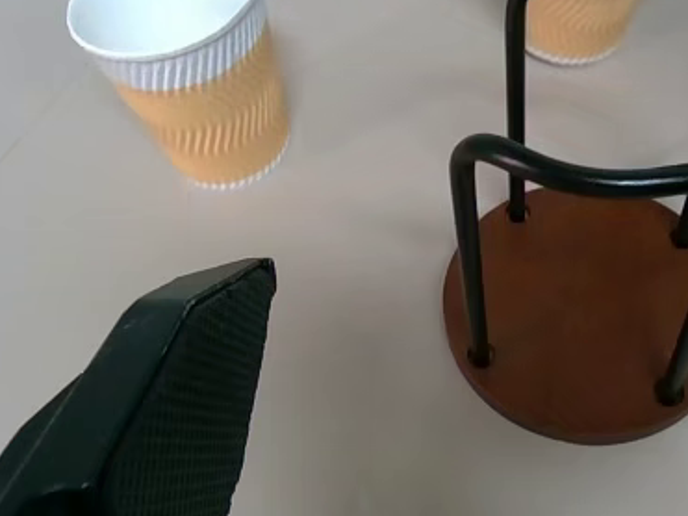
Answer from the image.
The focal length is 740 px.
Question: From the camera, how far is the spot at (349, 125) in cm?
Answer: 33.7

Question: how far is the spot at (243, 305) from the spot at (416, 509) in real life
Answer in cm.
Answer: 16.7

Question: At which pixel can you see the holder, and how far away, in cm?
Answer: (590, 336), 25.0 centimeters

